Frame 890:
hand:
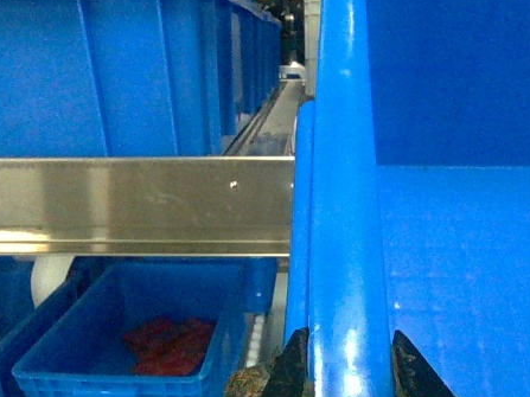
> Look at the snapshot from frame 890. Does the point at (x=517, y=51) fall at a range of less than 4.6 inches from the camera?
no
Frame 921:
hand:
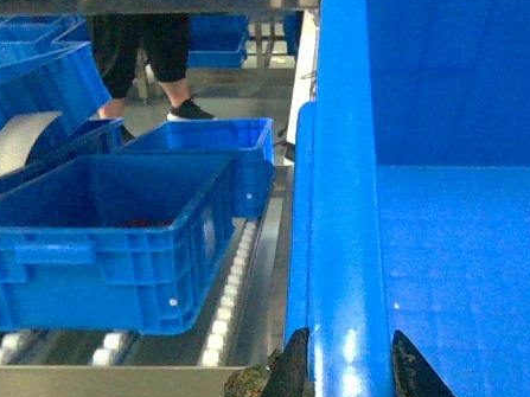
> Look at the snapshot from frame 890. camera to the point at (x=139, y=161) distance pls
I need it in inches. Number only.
17.3
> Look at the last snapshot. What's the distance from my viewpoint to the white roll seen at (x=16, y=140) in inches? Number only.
35.9
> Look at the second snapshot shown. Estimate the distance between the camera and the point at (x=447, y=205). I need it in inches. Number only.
11.4
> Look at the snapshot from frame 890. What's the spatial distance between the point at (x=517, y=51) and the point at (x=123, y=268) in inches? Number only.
39.2
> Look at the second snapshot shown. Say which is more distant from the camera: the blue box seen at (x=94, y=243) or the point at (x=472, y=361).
blue box seen at (x=94, y=243)
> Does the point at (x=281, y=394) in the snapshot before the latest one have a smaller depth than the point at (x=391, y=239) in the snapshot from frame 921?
yes
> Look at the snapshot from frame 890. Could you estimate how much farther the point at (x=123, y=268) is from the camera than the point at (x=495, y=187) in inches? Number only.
32.0
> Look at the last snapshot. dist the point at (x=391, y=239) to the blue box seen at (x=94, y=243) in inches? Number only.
17.0
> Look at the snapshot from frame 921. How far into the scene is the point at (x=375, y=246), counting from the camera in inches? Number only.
4.2
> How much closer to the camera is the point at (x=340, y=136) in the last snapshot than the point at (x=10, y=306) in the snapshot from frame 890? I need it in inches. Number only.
40.0
